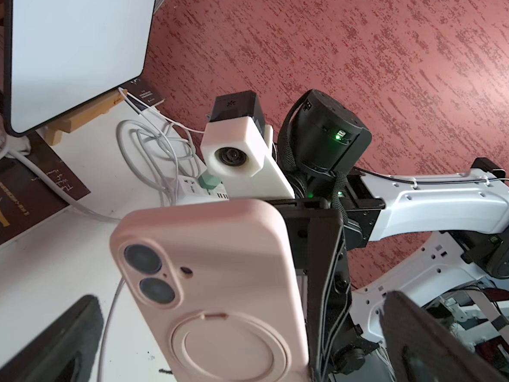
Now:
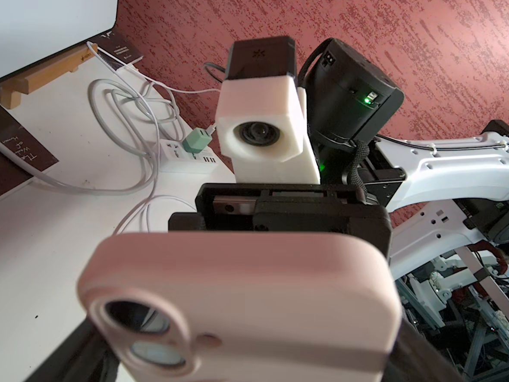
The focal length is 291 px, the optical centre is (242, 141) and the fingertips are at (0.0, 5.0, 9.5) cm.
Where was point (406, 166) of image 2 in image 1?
[386, 197]
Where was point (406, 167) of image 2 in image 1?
[386, 198]
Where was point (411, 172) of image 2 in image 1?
[390, 202]
